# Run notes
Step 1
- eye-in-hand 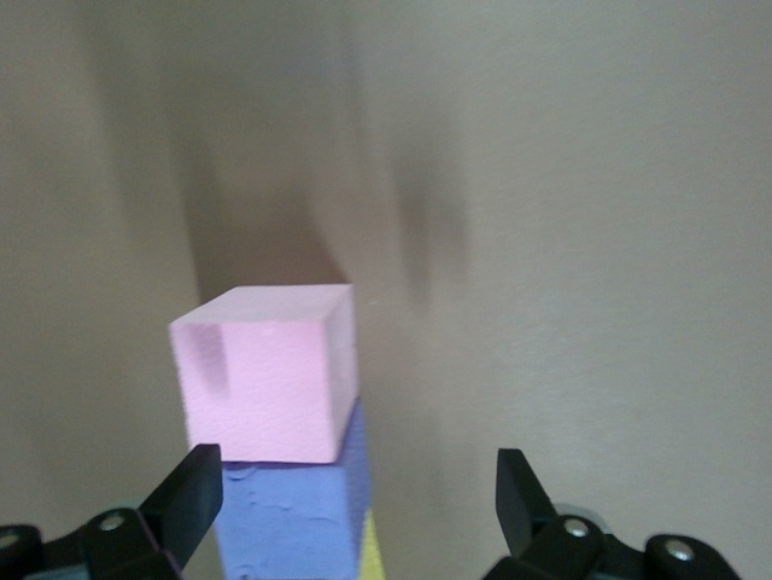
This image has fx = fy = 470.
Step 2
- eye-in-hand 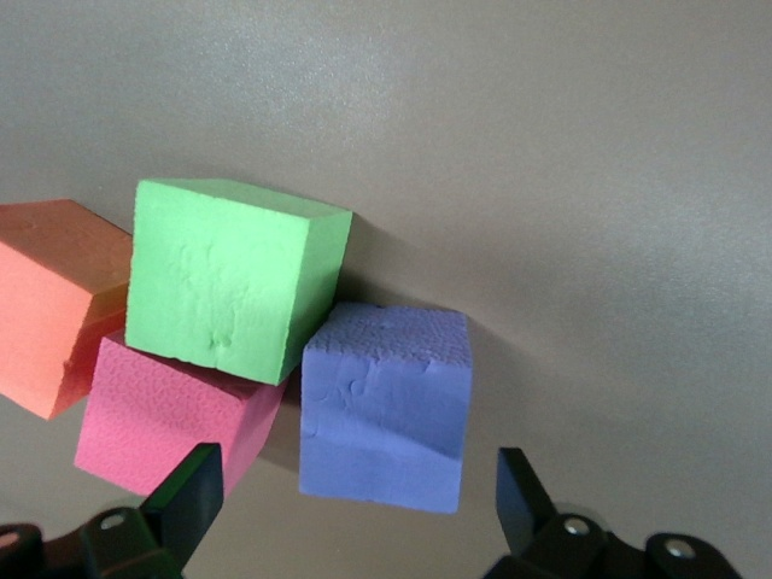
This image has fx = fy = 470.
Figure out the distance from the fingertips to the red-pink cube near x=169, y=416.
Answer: about 75 mm
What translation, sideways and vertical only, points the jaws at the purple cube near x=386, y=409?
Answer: right by 9 mm; up by 22 mm
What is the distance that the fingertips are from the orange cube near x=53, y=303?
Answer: about 127 mm
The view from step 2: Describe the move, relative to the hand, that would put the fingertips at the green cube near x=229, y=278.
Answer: left by 43 mm; up by 68 mm; back by 2 mm
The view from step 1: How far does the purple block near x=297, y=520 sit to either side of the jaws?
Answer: left by 30 mm
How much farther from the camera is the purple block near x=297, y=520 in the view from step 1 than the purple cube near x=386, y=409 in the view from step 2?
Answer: 37 mm
